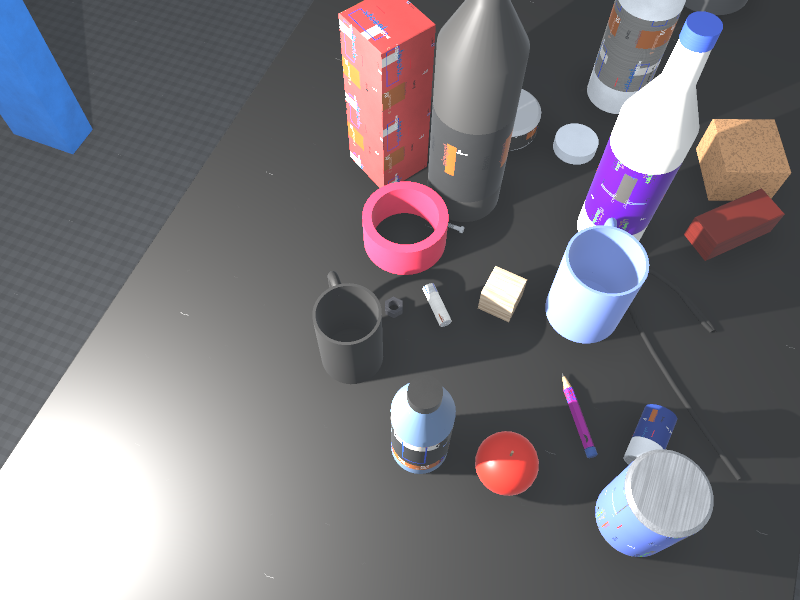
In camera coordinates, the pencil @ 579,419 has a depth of 29.0 in.
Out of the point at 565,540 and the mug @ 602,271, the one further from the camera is the mug @ 602,271.
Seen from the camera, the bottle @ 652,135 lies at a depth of 26.4 in.
